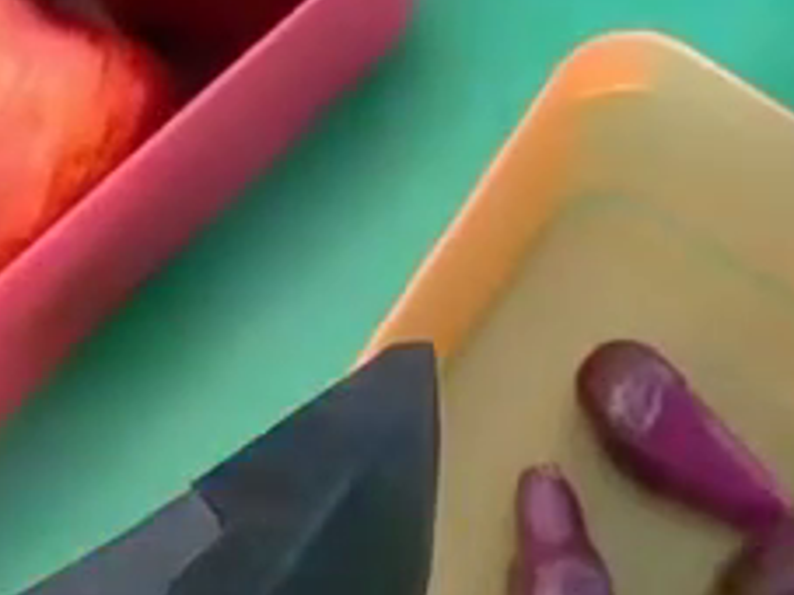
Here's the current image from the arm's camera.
Query: If the purple eggplant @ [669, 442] were pushed sideways toward the image's middle, would it go left or right?
Result: left
Query: A hand reaching in from which edge of the photo is less likely to knock the purple eggplant, left or right?
Result: left
